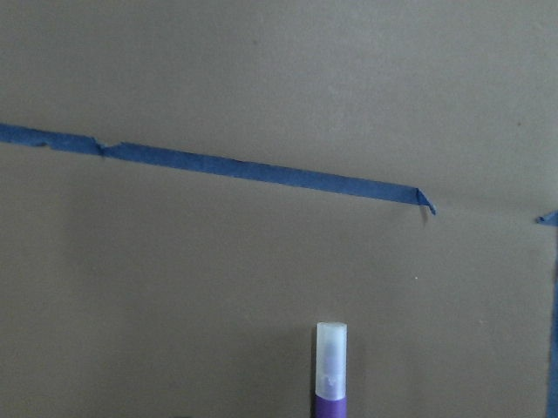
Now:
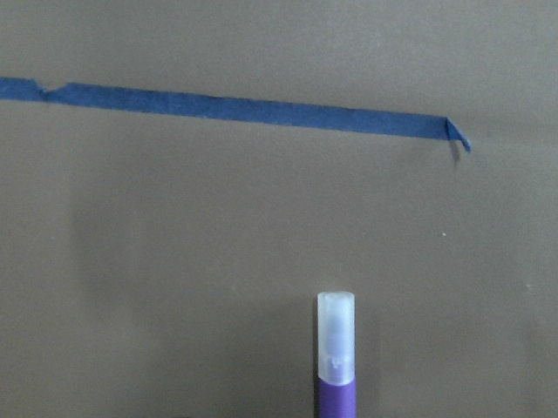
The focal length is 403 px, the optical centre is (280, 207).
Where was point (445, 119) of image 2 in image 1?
[417, 189]
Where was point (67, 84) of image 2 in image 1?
[121, 142]
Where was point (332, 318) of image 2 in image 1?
[329, 343]
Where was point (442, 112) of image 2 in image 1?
[414, 184]
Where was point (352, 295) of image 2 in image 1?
[345, 325]
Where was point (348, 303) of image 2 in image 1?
[342, 332]
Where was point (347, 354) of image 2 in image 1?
[340, 374]
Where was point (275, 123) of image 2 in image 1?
[287, 184]
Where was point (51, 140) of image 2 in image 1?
[102, 186]
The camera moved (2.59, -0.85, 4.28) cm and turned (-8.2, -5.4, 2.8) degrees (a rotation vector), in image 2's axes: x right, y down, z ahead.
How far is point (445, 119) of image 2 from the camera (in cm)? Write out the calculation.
Same point in image 1: (417, 189)
Lens distortion: small
Corrected for the turn = (417, 189) rotated by (8.2, 5.4, -2.8) degrees = (461, 121)
Parallax in x = 461 - 445 = 16 px
Pixels from centre = 461 - 280 = 181 px
Depth = (focal length · move right - pixels from centre · move ahead) / parallax = (403 · 2.59 - 181 · 4.28) / 16 = (1043.77 - 774.68) / 16 = 269.09 / 16 = 16.8 cm
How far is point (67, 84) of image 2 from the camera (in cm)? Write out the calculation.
Same point in image 1: (121, 142)
Lens distortion: small
Corrected for the turn = (121, 142) rotated by (8.2, 5.4, -2.8) degrees = (155, 91)
Parallax in x = 155 - 67 = 88 px
Pixels from centre = 155 - 280 = -125 px
Depth = (focal length · move right - pixels from centre · move ahead) / parallax = (403 · 2.59 - (-125) · 4.28) / 88 = (1043.77 - (-535)) / 88 = 1578.77 / 88 = 17.9 cm
